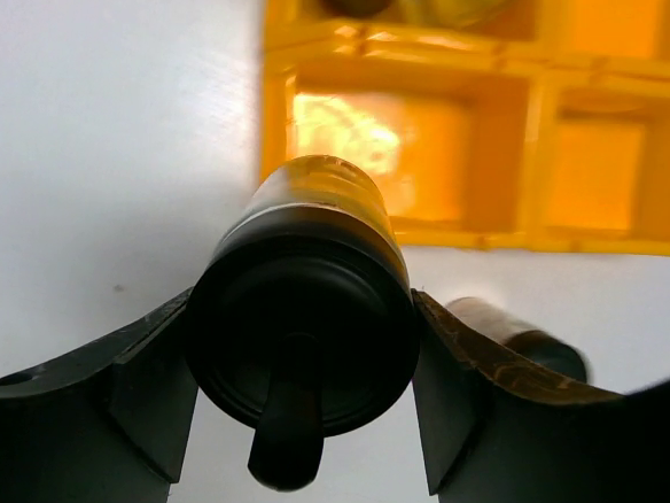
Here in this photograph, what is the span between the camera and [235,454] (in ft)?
1.203

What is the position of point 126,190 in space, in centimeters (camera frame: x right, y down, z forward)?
(-15.0, -4.4, 31.9)

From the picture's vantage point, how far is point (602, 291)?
0.415 meters

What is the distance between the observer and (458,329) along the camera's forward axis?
10.8 centimetres

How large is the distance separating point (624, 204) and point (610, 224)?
0.021 m

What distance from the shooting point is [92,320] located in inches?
12.92

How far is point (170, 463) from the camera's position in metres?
0.108

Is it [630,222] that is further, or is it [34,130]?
[630,222]

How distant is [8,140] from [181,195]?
0.120 metres

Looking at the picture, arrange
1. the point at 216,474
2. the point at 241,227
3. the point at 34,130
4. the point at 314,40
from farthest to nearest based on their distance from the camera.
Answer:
the point at 216,474 > the point at 34,130 > the point at 314,40 > the point at 241,227

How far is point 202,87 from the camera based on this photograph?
0.319 metres

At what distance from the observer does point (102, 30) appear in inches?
11.81

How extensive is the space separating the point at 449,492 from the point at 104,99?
0.321 meters

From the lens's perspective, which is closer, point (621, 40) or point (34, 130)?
point (34, 130)

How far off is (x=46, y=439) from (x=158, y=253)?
0.939 feet

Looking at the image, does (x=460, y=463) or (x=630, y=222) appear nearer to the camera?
(x=460, y=463)

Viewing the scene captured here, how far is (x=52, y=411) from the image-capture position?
6.1cm

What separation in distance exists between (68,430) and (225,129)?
0.289m

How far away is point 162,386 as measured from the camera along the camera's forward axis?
103mm

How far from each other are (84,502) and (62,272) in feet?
0.955

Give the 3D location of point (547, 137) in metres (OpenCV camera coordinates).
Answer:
(0.139, -0.074, 0.294)

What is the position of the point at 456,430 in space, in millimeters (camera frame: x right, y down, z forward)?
(25, 36, 93)

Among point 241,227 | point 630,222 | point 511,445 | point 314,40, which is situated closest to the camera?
point 511,445
